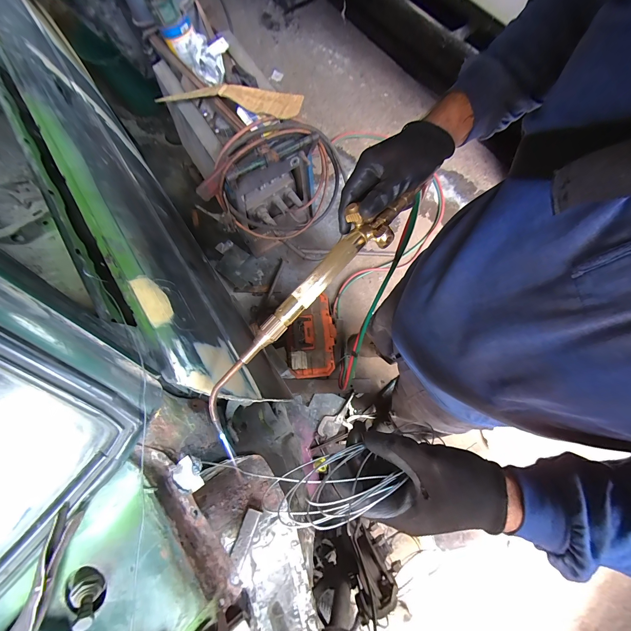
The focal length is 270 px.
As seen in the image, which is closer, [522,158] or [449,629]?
[522,158]

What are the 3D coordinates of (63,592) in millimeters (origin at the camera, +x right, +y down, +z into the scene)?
(-255, 281, 273)

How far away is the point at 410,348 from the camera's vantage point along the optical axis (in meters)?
0.430

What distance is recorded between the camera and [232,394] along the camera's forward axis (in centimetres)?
37.3

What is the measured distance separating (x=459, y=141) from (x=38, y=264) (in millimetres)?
1591

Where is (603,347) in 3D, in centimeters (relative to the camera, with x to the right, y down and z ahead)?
(18.9, 2.1, 17.7)

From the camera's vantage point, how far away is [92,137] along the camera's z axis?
0.543 m

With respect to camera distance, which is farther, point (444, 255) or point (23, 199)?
point (23, 199)

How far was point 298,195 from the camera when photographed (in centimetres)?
125.8

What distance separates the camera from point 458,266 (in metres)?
0.300

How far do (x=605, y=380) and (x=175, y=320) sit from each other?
0.446 meters

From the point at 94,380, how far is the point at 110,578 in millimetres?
205

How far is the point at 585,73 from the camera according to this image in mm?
182

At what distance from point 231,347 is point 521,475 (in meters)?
0.413

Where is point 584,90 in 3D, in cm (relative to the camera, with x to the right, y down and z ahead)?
(18.1, -15.1, 18.1)

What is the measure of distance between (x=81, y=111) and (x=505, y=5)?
1570 millimetres

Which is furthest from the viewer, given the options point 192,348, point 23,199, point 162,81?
point 23,199

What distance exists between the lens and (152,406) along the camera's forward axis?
0.307 metres

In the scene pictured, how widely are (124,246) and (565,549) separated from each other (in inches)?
24.04

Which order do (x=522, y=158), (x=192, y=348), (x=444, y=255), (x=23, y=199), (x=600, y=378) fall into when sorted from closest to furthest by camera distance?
(x=600, y=378), (x=522, y=158), (x=444, y=255), (x=192, y=348), (x=23, y=199)

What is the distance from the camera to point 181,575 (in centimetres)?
27.9

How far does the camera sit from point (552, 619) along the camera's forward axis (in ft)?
4.004
